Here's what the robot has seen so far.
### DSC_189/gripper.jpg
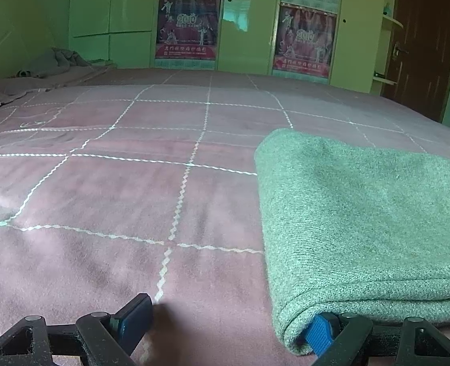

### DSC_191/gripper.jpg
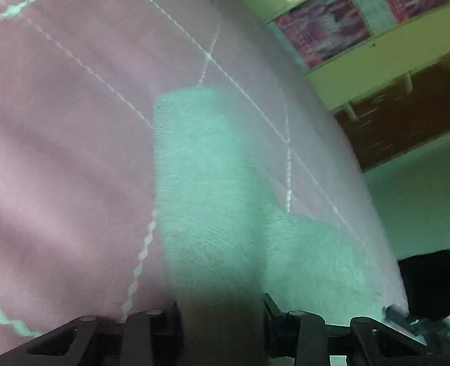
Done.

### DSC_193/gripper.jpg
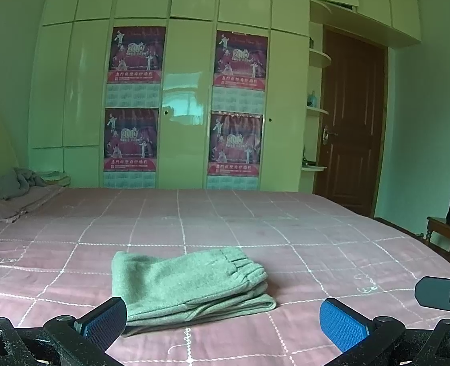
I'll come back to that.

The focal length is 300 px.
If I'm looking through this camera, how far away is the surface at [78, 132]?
2.10 m
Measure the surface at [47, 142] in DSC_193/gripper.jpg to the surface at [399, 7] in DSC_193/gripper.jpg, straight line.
3.61 m
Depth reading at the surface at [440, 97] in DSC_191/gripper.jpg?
2.14 m
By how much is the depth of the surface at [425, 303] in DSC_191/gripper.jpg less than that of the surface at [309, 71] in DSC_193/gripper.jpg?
0.76 m
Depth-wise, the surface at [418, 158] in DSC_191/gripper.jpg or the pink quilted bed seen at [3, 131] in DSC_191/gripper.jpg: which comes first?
the pink quilted bed seen at [3, 131] in DSC_191/gripper.jpg
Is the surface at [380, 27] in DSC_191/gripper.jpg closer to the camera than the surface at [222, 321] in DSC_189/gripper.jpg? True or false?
false
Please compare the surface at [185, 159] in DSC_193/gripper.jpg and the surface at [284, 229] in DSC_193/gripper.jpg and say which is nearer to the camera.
the surface at [284, 229] in DSC_193/gripper.jpg
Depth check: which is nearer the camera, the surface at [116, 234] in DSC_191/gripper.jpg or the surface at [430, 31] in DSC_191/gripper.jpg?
the surface at [116, 234] in DSC_191/gripper.jpg
